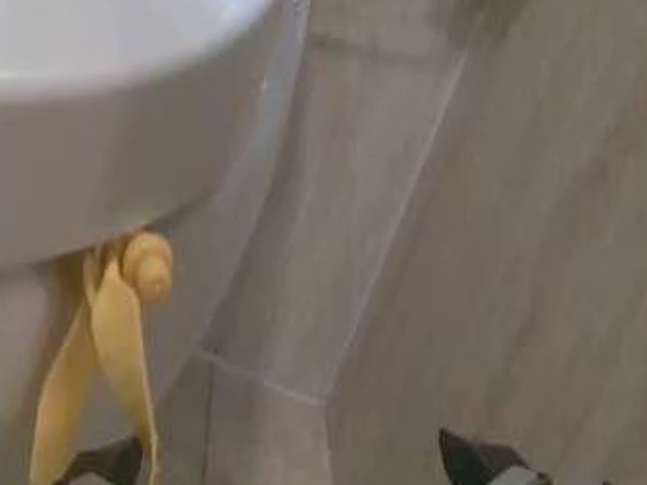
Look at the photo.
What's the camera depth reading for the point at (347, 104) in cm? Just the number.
82.5
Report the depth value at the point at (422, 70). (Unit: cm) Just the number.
82.3
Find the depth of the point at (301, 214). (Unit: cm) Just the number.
85.5
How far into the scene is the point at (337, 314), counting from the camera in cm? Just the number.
91.5
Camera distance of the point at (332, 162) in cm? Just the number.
84.2
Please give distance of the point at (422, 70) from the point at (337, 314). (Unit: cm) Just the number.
28.5
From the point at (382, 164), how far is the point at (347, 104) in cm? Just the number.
8.0
